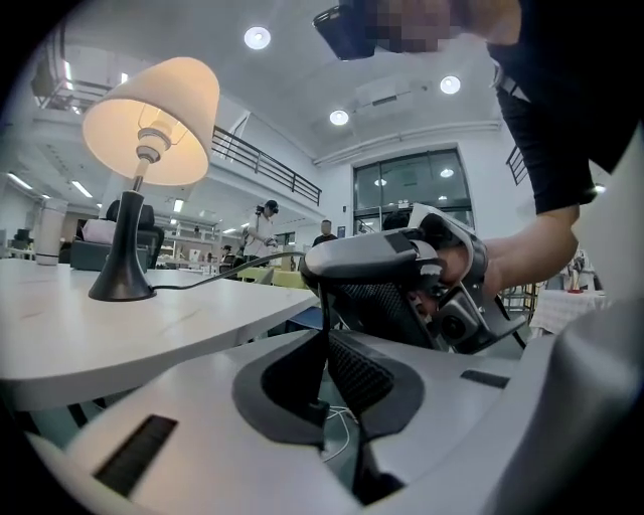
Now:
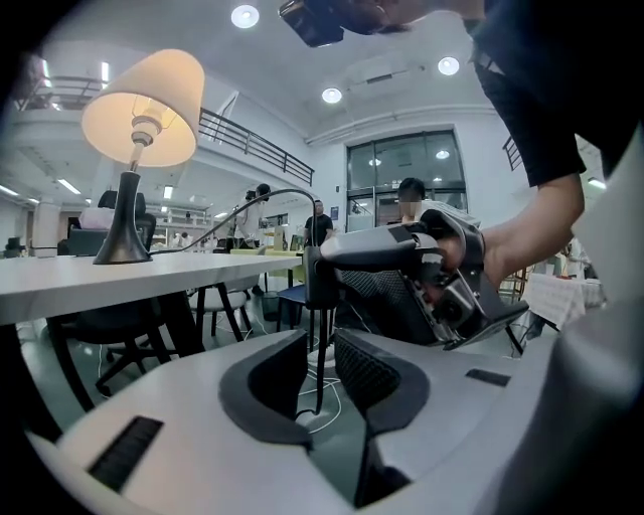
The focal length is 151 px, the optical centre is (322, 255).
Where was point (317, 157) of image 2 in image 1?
[324, 177]
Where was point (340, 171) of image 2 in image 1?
[347, 191]
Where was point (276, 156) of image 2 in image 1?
[285, 176]
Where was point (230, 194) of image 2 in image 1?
[240, 211]
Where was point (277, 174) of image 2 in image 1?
[285, 193]
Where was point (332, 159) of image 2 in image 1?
[339, 179]
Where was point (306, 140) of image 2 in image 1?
[314, 161]
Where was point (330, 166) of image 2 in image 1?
[337, 186]
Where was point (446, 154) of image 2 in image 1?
[450, 172]
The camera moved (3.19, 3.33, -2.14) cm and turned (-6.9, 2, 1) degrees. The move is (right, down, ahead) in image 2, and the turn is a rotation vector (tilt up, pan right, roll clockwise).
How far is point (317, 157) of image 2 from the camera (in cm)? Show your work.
In image 1: (324, 177)
Lens distortion: too large to triangulate
Depth by eye ≈ 499.8 cm
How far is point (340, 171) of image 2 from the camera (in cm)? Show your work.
In image 1: (347, 191)
Lens distortion: too large to triangulate
Depth by eye ≈ 459.2 cm
